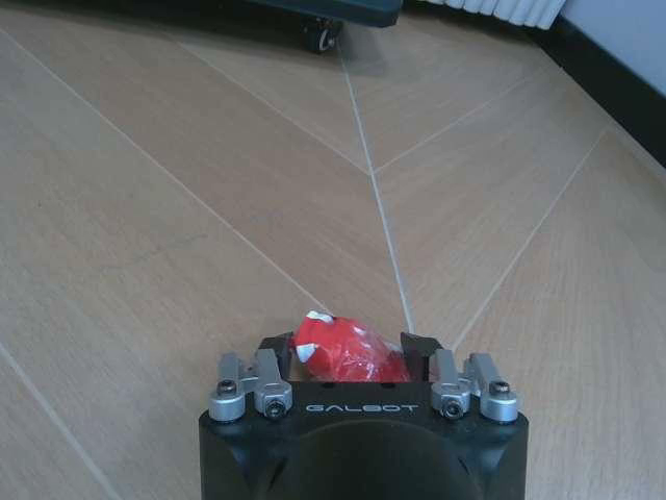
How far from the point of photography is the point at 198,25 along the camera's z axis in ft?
1.581

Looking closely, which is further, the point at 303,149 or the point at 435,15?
the point at 435,15

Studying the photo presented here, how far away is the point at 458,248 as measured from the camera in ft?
1.076

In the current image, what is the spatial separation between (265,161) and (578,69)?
651 mm

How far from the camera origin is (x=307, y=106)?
41.9 cm

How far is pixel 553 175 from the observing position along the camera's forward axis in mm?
453

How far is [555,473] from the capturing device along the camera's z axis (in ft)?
0.726

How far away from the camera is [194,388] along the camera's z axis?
0.672ft

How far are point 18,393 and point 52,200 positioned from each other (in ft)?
0.425

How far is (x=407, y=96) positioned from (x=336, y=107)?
114 millimetres

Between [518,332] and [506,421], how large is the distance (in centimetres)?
17.9

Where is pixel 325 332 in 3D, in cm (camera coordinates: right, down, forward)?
(-0.1, 3.9, 20.0)

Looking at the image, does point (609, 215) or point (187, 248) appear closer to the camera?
point (187, 248)

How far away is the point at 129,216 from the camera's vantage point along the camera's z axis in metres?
0.268

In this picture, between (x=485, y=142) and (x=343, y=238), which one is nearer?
(x=343, y=238)

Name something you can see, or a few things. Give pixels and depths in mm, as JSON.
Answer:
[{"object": "red wrapper", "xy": [347, 352], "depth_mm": 194}]

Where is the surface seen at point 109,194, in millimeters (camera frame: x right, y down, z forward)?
(-149, -41, 276)

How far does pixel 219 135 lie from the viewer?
0.349 meters
